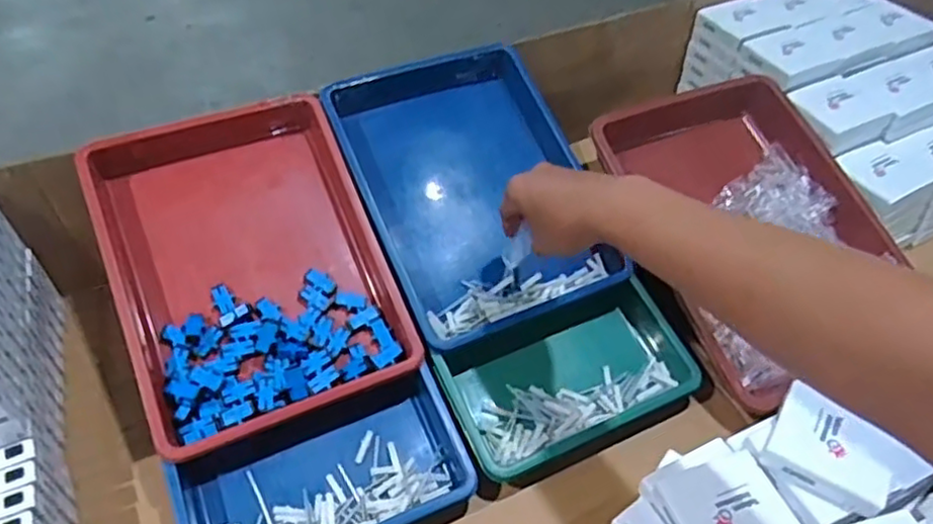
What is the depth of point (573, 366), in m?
0.628
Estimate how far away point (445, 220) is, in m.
0.679
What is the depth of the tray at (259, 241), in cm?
64.5
